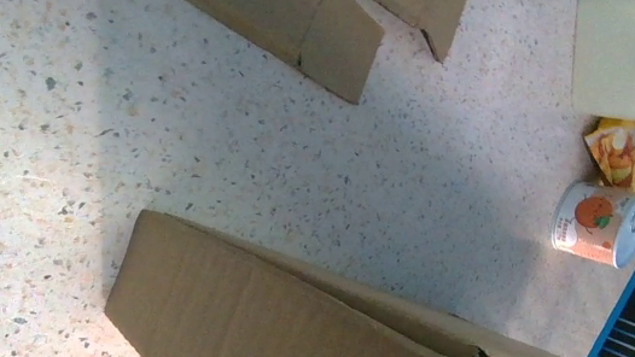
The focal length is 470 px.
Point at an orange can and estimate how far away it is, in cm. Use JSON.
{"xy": [601, 222], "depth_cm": 43.5}
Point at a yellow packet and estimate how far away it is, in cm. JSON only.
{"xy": [630, 150], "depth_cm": 46.5}
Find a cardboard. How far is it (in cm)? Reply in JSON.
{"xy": [225, 315], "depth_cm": 14.4}
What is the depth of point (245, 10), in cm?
20.3
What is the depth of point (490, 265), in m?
0.416
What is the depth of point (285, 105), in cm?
23.3
